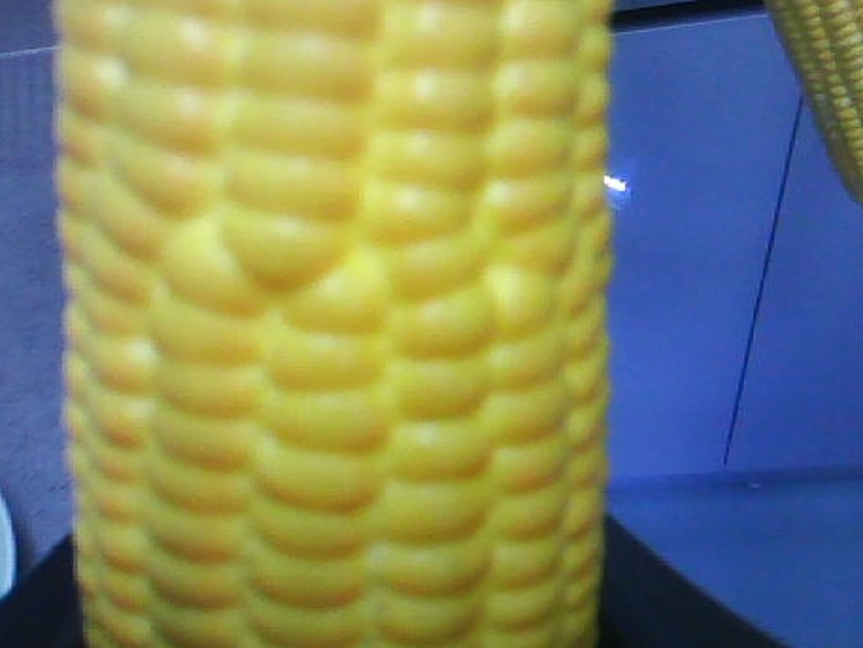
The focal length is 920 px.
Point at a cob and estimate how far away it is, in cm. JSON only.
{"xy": [337, 225], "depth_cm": 6.8}
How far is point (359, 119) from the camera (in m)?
0.067
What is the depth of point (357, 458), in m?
0.071
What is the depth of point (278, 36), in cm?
6.5
